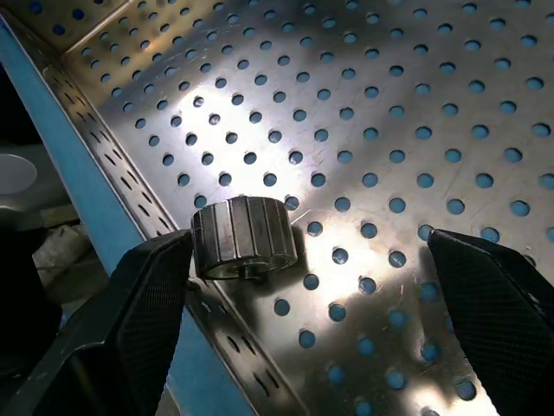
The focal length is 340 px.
### Quick one: depth of the single ribbed metal roller at x=245, y=236 in cm?
About 10.0 centimetres from the camera.

### How much distance separates the camera from pixel x=231, y=87 in cm?
About 16.0 centimetres.

### please estimate depth for pixel x=351, y=183
(in cm)
Looks like 13.0 centimetres.

### Which has the lower depth value, pixel x=130, y=172 or pixel x=151, y=249?
Should be pixel x=151, y=249.

### Judging from the image, how far is the single ribbed metal roller at x=245, y=236 from pixel x=98, y=182 in cm?
Somewhere around 7.1 centimetres.

### Depth to pixel x=98, y=182, please. (in cm)
13.2 centimetres.

### What distance separates pixel x=288, y=103 from the camera in cm?
15.0 centimetres or so.

